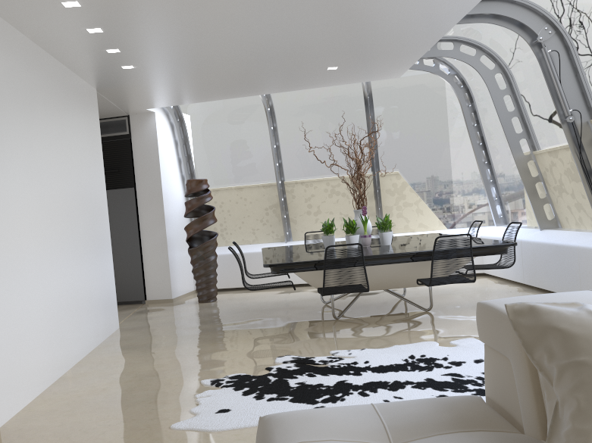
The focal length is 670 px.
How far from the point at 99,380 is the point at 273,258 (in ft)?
7.77

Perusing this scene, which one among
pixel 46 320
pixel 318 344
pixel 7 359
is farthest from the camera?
pixel 318 344

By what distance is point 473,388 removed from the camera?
14.3 ft

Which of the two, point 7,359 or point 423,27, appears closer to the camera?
point 7,359

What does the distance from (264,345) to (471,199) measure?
5535 mm

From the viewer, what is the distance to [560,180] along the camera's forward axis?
8.21 m

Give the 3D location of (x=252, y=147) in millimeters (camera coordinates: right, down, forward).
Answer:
(-706, -1208, 10973)

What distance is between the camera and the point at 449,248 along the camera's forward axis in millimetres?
6178

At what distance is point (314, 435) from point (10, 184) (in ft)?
11.7

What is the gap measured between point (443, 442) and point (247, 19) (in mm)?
4411

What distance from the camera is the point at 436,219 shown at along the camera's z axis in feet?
35.5

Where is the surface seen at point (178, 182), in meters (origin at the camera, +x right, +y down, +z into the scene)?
(-1.90, -0.64, 10.86)

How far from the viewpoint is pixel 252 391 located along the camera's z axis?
4711 millimetres

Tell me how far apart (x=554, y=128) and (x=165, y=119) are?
570cm

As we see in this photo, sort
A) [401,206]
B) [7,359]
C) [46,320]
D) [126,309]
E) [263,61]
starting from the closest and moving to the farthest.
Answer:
[7,359], [46,320], [263,61], [126,309], [401,206]

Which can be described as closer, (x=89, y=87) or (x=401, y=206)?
(x=89, y=87)

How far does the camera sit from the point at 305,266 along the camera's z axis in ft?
21.3

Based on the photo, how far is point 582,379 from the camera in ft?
6.09

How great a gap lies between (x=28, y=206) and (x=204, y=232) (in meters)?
4.91

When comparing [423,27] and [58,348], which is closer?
[58,348]

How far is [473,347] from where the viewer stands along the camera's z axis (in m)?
5.51

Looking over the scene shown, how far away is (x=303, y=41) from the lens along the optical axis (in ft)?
21.8

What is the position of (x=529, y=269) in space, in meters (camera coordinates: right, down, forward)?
(2.93, 0.61, 8.51)
